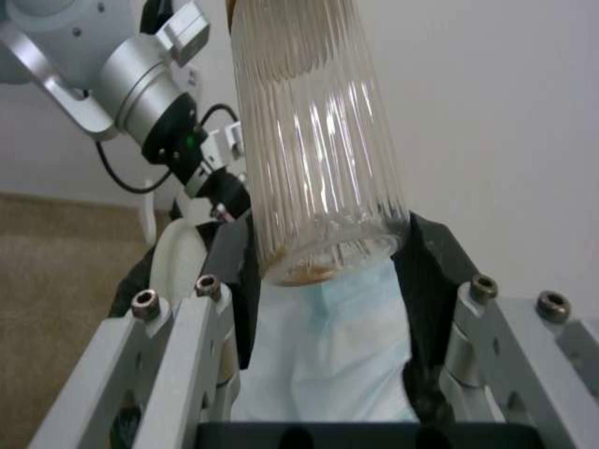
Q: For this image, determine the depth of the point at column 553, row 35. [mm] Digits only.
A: 342
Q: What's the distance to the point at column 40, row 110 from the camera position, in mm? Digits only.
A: 765
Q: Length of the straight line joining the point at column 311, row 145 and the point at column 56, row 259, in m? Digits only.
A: 0.892
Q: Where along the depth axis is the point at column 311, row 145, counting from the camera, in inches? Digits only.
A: 3.9
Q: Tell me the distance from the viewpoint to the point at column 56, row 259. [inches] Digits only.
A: 29.6
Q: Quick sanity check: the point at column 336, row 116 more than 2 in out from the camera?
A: Yep
